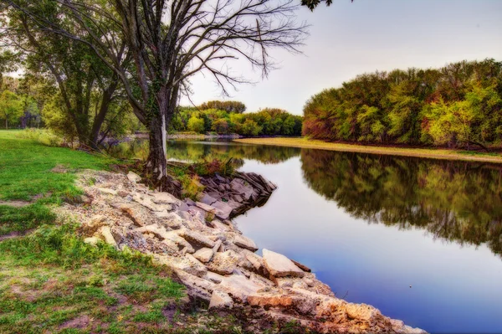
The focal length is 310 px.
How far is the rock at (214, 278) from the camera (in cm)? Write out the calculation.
Edge pixels: (206, 273), (221, 281)
Physical size ~ 28.2 cm
Size in the image = sqrt((221 - 206)**2 + (281 - 273)**2) = 17 px
Depth = focal length * physical size / size in the image = 310 * 28.2 / 17 = 514.2 cm
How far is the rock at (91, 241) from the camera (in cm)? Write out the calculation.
Edge pixels: (84, 238), (98, 242)
Physical size ~ 24.1 cm
Size in the image = sqrt((98 - 84)**2 + (242 - 238)**2) = 15 px
Depth = focal length * physical size / size in the image = 310 * 24.1 / 15 = 498.1 cm
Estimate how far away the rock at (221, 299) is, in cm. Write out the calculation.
Edge pixels: (209, 301), (233, 301)
Physical size ~ 31.3 cm
Size in the image = 233 - 209 = 24 px
Depth = focal length * physical size / size in the image = 310 * 31.3 / 24 = 404.3 cm
